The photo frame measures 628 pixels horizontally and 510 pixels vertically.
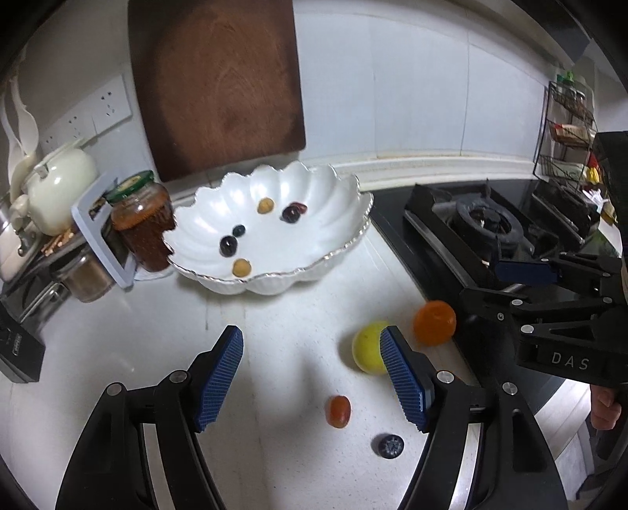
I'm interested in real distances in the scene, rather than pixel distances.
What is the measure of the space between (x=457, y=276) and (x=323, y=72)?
15.30 inches

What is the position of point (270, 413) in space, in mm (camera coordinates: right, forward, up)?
(-37, 187, -132)

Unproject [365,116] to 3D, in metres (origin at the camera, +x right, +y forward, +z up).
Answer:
(0.104, 0.390, 0.288)

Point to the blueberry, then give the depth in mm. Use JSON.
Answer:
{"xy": [391, 445], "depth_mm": 145}

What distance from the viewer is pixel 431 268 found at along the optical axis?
28.9 cm

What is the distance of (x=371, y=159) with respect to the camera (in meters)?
0.458

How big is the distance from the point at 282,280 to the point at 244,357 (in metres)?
0.091

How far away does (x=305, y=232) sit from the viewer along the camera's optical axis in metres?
0.357

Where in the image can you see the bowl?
(345,243)

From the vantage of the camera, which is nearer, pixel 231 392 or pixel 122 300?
pixel 231 392

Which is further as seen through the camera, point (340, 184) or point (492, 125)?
point (492, 125)

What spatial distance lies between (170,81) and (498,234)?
1.744 feet

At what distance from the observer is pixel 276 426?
0.583 feet

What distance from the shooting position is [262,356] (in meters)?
0.230

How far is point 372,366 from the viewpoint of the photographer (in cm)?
18.2

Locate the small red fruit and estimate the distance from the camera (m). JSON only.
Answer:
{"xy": [340, 410], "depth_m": 0.174}

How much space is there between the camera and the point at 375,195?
0.426 metres

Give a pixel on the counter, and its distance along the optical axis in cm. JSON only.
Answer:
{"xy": [275, 353], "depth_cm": 23.1}

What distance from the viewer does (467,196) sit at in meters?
0.334

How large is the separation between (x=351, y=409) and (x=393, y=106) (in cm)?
50.2

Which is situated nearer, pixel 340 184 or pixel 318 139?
pixel 340 184
